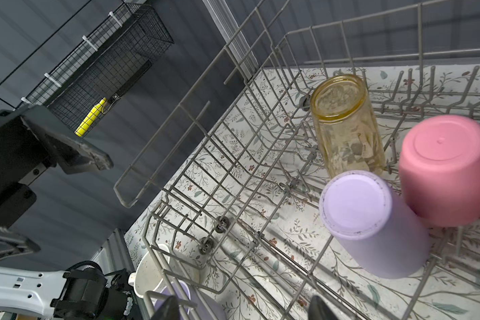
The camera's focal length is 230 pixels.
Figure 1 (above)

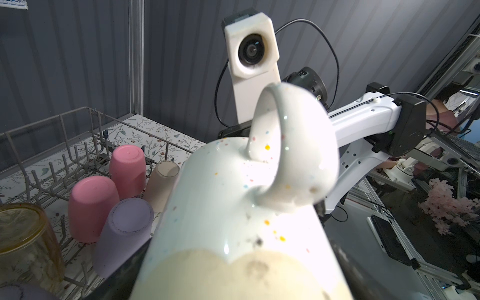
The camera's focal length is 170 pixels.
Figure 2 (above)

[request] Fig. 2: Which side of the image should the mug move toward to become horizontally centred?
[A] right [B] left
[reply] A
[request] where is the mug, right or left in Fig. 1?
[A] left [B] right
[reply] B
